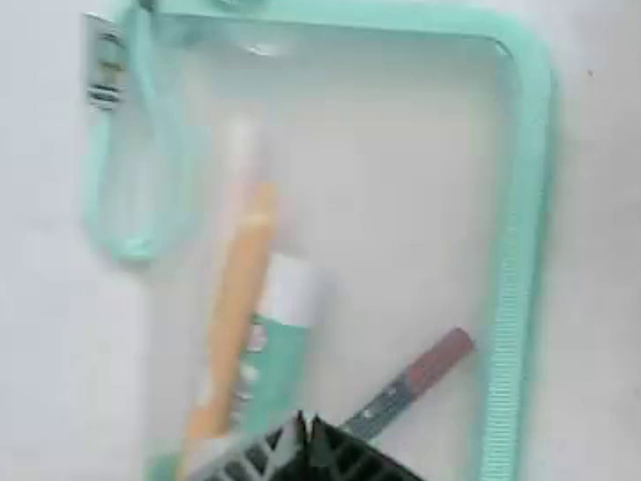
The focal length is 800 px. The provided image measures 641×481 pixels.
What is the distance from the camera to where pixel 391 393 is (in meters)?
0.275

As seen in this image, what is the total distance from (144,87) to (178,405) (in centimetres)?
12.1

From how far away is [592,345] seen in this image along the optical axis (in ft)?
0.872

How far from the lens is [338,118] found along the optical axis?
0.289 m

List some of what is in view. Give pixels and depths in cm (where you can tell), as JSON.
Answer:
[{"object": "clear pouch", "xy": [522, 226]}, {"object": "white-and-green tube", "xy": [284, 306], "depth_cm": 29.5}, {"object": "orange pencil", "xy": [231, 316], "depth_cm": 29.4}, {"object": "short dark-red stick", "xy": [411, 378], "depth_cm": 27.1}, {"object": "loop strap", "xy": [125, 190], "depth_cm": 31.3}]

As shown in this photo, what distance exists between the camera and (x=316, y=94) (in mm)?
291

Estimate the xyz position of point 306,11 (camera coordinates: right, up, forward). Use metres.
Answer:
(-0.005, 0.081, 0.291)

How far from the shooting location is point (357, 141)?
28.7 centimetres

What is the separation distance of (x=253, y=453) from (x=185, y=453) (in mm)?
193

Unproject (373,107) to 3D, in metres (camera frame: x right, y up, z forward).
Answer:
(0.019, 0.047, 0.285)

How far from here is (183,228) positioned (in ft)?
1.007

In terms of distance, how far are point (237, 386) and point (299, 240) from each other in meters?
0.058

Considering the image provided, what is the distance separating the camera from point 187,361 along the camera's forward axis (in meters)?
0.308

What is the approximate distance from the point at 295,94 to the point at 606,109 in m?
0.107

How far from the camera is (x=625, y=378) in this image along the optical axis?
0.861ft
